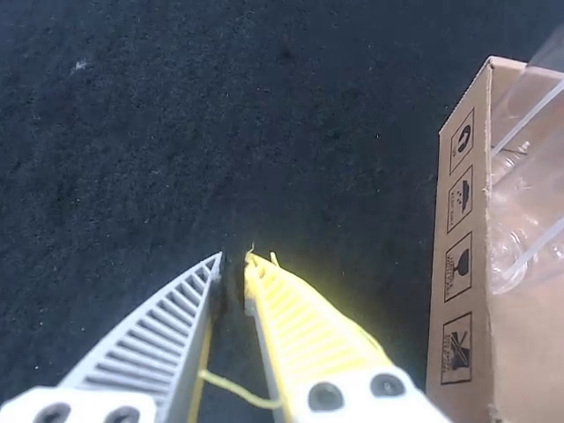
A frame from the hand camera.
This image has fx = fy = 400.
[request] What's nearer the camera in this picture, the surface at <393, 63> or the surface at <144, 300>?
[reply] The surface at <144, 300>.
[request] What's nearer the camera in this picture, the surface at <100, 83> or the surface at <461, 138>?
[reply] The surface at <461, 138>.
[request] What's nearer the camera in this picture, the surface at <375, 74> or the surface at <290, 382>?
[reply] The surface at <290, 382>.
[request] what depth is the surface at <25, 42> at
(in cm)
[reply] 23.6 centimetres.
